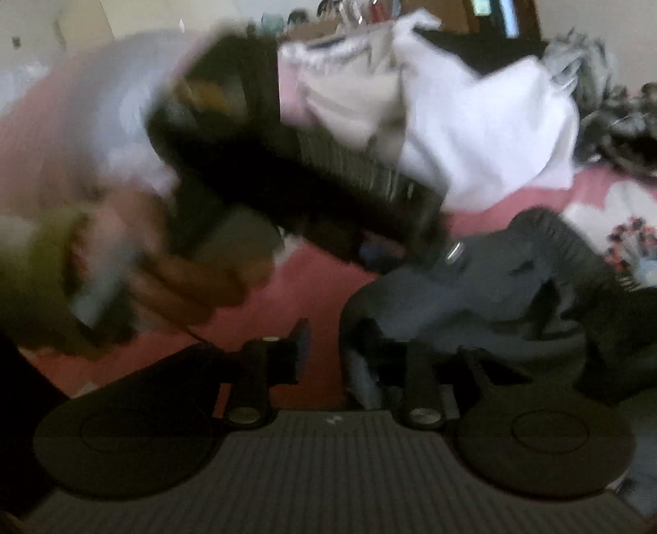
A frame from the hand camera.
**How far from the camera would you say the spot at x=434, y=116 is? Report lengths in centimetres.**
26 cm.

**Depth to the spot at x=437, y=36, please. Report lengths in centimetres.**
32 cm.

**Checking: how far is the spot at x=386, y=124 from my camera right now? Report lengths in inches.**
11 in.

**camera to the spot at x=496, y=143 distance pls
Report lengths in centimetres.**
26 cm.

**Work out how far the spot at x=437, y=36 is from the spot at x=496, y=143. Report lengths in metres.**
0.20 m.

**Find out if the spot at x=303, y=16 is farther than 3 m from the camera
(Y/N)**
N.

